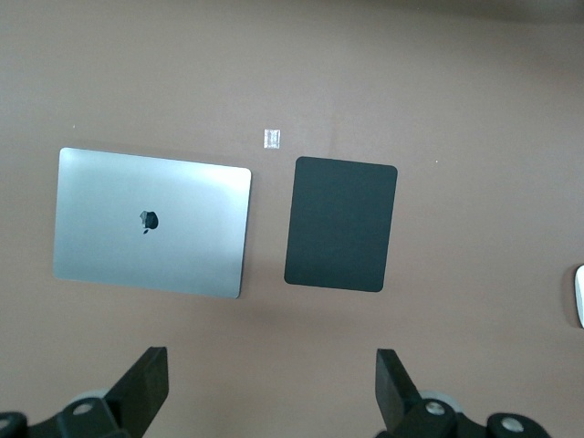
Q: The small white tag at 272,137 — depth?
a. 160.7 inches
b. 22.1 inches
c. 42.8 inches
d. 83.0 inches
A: b.
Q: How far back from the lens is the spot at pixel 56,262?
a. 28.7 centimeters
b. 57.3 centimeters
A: b.
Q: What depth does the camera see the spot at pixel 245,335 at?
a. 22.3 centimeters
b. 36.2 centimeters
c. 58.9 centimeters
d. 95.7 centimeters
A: c.
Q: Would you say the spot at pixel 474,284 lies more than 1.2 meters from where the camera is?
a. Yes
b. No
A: b.
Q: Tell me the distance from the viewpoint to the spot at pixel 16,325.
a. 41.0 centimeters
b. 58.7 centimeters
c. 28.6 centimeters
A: b.
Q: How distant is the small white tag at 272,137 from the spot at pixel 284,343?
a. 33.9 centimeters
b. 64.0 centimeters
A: a.
